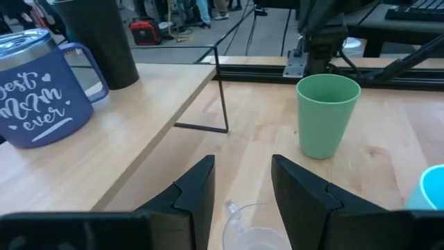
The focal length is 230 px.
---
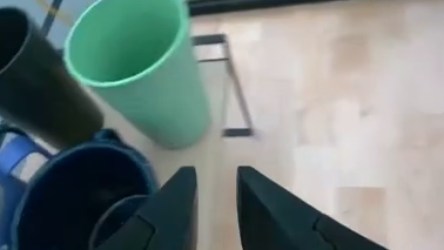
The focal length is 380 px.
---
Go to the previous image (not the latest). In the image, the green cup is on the right.
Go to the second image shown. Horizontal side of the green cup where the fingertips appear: right
